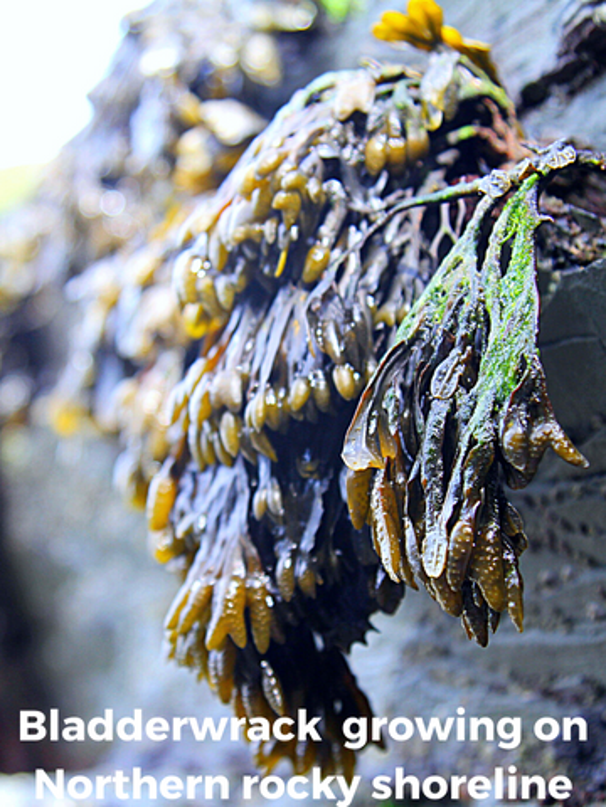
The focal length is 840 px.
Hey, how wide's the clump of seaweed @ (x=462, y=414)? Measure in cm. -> 8.0 cm.
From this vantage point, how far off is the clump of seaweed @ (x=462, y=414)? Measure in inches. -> 11.7 in.
